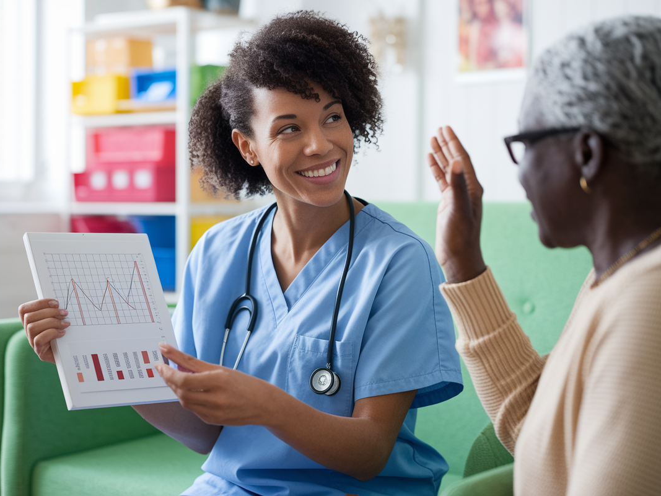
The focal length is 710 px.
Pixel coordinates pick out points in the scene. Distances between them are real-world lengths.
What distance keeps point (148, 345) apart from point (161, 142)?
6.29 ft

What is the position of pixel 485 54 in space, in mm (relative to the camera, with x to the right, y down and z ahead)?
(628, -780, 2872)

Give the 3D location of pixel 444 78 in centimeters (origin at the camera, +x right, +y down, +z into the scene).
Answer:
(48, -72, 302)

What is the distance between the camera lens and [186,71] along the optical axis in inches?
112

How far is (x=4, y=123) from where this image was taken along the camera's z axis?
11.1 feet

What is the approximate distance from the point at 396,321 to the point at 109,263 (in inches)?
19.1

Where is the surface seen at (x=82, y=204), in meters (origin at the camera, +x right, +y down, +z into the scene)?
(-1.10, -0.19, 3.19)

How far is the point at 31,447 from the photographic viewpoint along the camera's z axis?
1.59 metres

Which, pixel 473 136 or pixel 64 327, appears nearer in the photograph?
pixel 64 327

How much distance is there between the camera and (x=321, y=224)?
4.28 ft

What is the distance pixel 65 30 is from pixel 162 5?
1.91ft

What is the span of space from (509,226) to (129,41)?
2167mm

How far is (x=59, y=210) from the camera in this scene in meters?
3.23

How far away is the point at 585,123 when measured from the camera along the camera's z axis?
65 centimetres

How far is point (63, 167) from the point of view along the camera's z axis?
3391 mm

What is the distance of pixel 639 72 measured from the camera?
624 millimetres

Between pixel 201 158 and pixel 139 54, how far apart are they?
177 centimetres

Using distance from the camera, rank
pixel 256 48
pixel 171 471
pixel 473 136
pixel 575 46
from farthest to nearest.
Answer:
1. pixel 473 136
2. pixel 171 471
3. pixel 256 48
4. pixel 575 46

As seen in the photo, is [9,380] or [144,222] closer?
[9,380]

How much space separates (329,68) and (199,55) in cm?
257

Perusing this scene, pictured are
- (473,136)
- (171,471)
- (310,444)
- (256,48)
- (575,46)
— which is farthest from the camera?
(473,136)

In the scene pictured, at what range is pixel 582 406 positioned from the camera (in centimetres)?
65
